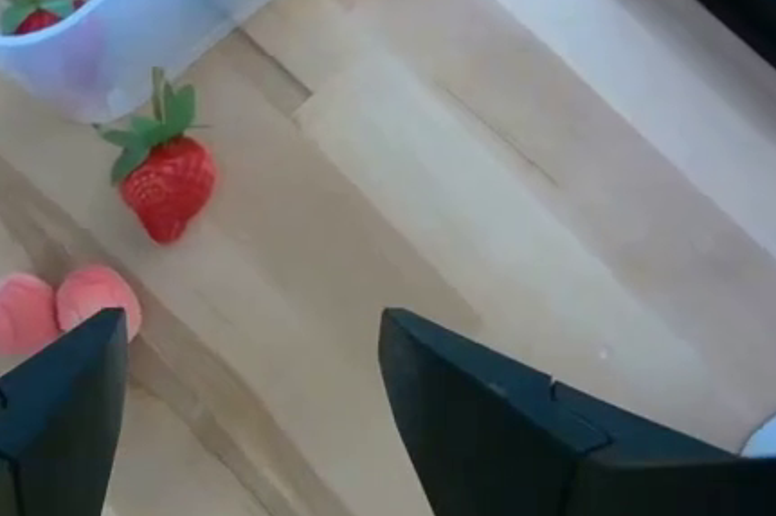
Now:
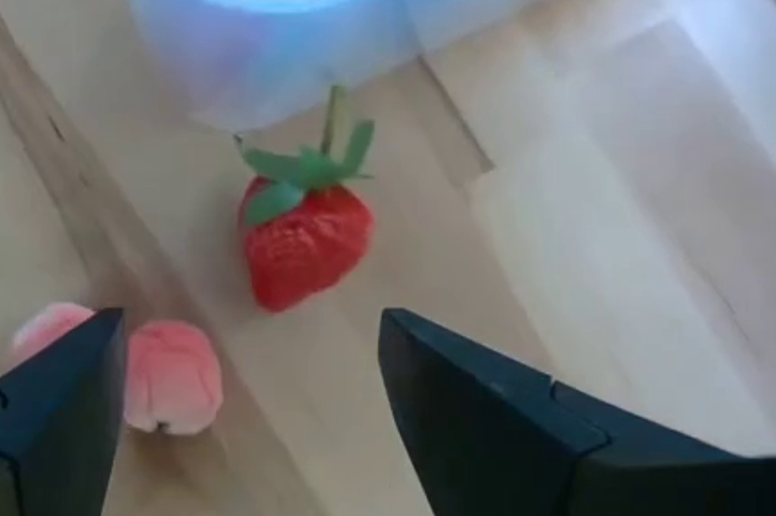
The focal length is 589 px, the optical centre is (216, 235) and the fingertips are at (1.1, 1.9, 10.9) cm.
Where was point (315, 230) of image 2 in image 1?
[162, 173]
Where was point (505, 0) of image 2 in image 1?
out of view
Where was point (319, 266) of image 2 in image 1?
[175, 198]
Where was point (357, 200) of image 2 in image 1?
[196, 144]
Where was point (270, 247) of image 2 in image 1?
[136, 193]
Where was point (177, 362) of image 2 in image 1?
[94, 290]
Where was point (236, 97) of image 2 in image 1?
[92, 97]
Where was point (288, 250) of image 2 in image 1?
[147, 192]
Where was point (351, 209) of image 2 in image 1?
[189, 151]
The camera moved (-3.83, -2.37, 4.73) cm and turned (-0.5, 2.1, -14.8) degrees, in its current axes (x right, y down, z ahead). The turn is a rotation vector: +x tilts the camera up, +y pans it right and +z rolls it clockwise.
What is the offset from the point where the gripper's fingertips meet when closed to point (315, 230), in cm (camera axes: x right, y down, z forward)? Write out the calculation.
Same point in image 1: (162, 173)
Lens distortion: small
With the camera's turn undone = (162, 173) rotated by (0.5, -2.1, 14.8) degrees = (159, 153)
Shift in x = 159 - 315 = -156 px
Pixels from centre = 159 - 216 = -57 px
Depth = (focal length * move right - pixels from centre * move ahead) / shift = (589 * (-3.83) - (-57) * 4.73) / (-156) = (-2255.87 - (-269.61)) / (-156) = -1986.26 / (-156) = 12.7 cm
Right of the camera = (x - centre x) * depth / focal length = (315 - 216) * 12.7 / 589 = 2.1 cm
Down from the camera = (y - centre y) * depth / focal length = (230 - 235) * 12.7 / 589 = -0.1 cm
Offset = (right, down, depth) - fingertips = (2.1, -0.1, 12.7) - (1.1, 1.9, 10.9) = (1.0, -2.0, 1.8) cm
If I closed now, would that point be between the fingertips? no
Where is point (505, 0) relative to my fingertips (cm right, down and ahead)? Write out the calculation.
Same point in image 1: out of view, so can't triangulate
Depth ≈ 15.8 cm
Right of the camera = (x - centre x) * depth / focal length = (505 - 216) * 15.8 / 589 = 7.8 cm
Down from the camera = (y - centre y) * depth / focal length = (0 - 235) * 15.8 / 589 = -6.3 cm
Offset = (right, down, depth) - fingertips = (7.8, -6.3, 15.8) - (1.1, 1.9, 10.9) = (6.7, -8.2, 4.9) cm
If I closed now, would that point be between the fingertips? no
